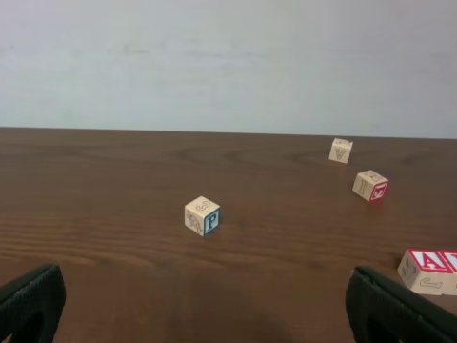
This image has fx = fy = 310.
Prompt: Give me the fingertip distance to the block at (202,211). (Unit: inches)
Response: approximately 10.2 inches

